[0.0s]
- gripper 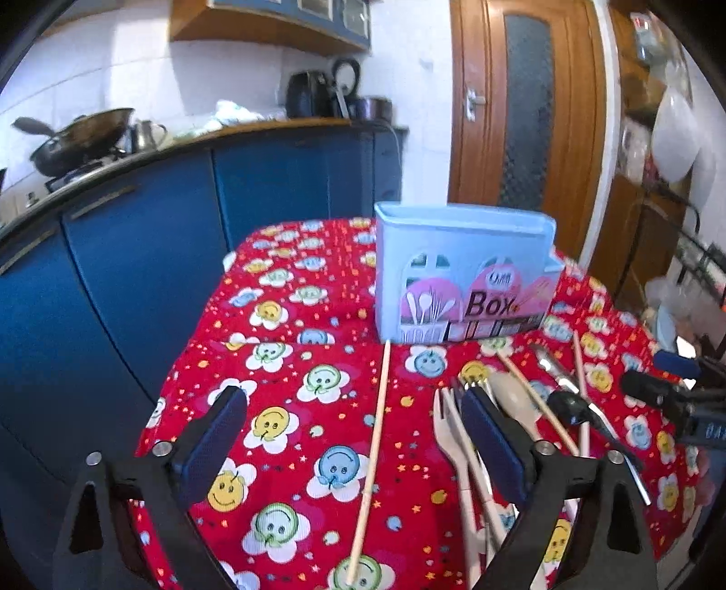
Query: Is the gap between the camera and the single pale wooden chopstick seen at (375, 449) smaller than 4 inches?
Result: nope
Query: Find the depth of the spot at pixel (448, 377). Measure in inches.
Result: 8.3
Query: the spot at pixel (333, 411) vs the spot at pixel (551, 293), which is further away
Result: spot at pixel (551, 293)
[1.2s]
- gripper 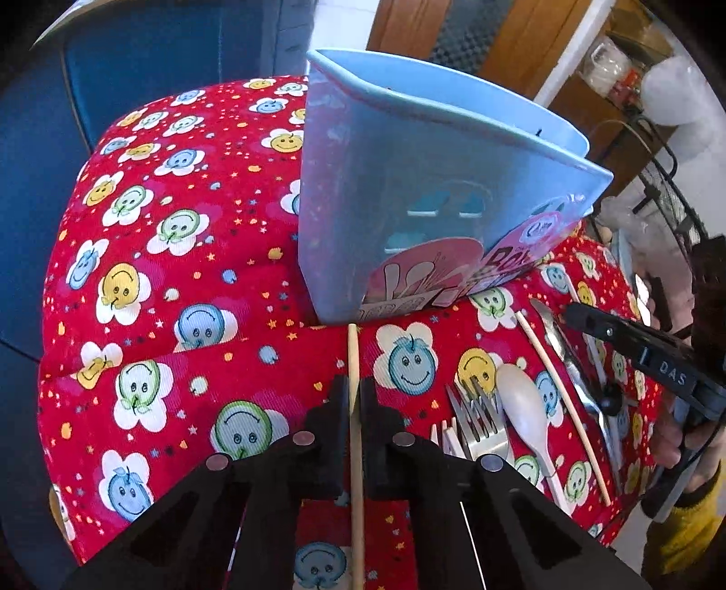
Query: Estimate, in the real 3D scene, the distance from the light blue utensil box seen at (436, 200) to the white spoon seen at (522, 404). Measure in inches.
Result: 4.8
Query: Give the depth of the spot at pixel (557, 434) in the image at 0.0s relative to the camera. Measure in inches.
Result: 6.1
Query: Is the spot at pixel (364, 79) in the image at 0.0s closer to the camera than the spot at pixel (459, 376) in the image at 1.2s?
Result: nope
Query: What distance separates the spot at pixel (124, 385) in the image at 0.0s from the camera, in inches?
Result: 18.5
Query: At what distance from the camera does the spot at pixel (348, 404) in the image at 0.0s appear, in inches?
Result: 7.7
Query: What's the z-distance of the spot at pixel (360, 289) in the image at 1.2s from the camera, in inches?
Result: 4.4
